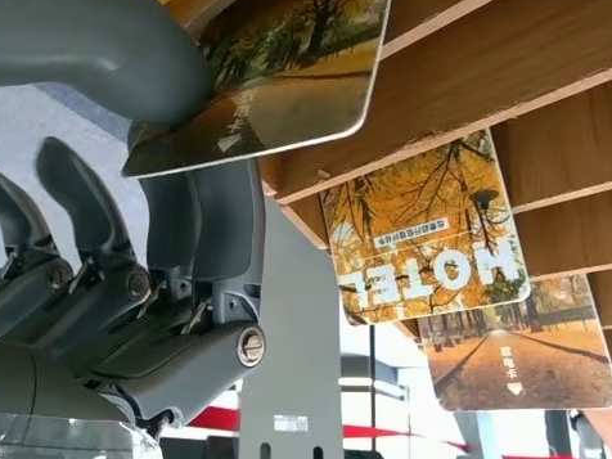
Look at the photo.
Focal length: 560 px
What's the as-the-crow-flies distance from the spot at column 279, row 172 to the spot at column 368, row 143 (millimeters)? 29 millimeters.
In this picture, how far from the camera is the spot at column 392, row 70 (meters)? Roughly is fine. 0.14 meters.
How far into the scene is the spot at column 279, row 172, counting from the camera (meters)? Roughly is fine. 0.16 meters.
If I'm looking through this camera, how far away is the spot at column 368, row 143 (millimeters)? 138 millimeters.
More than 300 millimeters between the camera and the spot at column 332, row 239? No.
